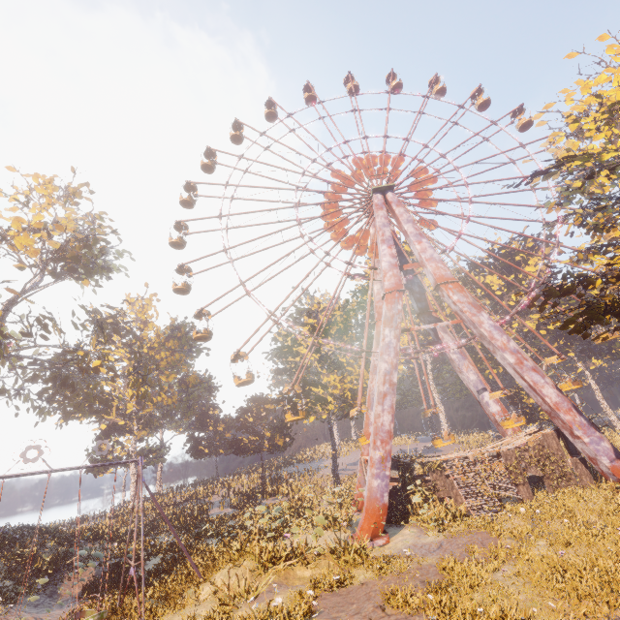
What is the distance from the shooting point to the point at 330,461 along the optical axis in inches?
1994

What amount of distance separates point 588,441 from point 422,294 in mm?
16070

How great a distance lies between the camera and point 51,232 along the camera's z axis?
33.0 m

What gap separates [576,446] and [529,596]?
1352cm

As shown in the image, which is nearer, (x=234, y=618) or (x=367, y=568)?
(x=234, y=618)

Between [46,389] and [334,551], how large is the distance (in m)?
41.8

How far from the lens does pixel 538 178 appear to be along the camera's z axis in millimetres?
17406

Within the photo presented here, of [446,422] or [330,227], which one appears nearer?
[330,227]

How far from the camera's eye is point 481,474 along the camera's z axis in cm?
1930

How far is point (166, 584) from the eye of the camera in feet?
55.1

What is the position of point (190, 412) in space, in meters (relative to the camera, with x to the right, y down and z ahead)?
(-19.55, 16.70, 50.66)

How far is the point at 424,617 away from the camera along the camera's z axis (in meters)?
8.60

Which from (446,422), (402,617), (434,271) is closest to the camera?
(402,617)

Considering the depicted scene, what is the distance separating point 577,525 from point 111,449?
179 feet

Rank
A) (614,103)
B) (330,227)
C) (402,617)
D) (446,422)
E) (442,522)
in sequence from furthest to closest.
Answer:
1. (446,422)
2. (330,227)
3. (442,522)
4. (614,103)
5. (402,617)

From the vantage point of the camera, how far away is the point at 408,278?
31.0 metres

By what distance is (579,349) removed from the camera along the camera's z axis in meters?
43.5

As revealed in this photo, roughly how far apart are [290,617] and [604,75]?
25091 millimetres

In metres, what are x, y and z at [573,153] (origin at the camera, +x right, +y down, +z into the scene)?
(14.17, -8.43, 16.70)

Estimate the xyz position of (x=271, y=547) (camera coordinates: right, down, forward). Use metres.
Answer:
(-1.86, 11.58, 15.09)

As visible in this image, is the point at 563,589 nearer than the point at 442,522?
Yes

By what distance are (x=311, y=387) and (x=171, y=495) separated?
30.4 metres

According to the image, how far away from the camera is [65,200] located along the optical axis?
3347 cm
